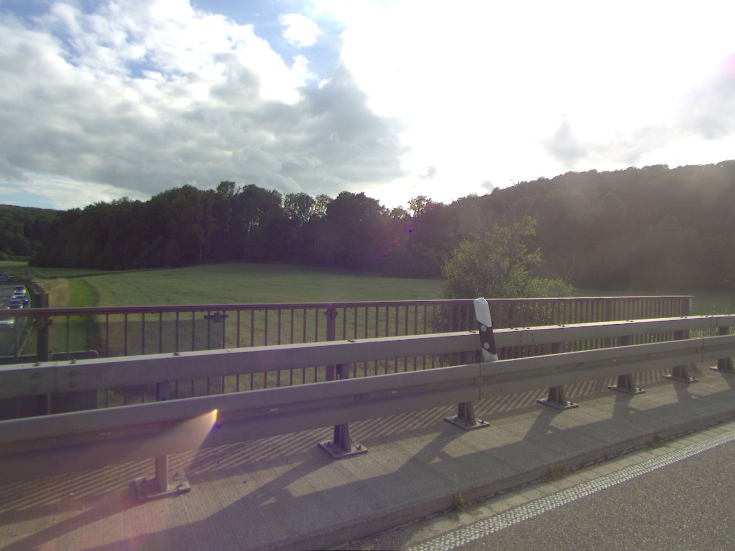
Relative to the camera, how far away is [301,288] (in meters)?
75.2

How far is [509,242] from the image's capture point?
647 inches

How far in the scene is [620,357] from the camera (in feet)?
16.9

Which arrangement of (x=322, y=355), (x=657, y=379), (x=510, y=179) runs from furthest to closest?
1. (x=322, y=355)
2. (x=510, y=179)
3. (x=657, y=379)

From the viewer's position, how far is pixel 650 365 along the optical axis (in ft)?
21.5

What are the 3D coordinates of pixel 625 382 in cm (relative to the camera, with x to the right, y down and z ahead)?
(311, 124, 554)

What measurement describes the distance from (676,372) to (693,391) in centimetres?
97

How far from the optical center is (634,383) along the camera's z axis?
5.54 meters

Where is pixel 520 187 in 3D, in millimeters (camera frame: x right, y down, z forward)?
(5088, -2838, 15262)

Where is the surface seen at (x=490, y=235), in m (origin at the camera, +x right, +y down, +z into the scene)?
(4.72, -1.47, 17.48)

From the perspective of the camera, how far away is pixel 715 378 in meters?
5.97

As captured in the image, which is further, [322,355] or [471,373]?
[322,355]

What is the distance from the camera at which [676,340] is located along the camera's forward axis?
5.89m

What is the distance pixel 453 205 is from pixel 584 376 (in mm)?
10711

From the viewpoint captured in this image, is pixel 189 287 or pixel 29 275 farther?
pixel 189 287

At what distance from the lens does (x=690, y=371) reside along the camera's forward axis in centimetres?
630

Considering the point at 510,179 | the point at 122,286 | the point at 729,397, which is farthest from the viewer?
the point at 122,286

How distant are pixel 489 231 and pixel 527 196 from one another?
337 cm

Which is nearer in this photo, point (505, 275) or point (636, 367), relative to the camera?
point (636, 367)

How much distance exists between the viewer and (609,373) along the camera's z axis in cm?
592

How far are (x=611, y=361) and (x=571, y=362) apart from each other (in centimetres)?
73

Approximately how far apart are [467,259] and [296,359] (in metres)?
16.2

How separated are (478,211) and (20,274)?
43.8 metres
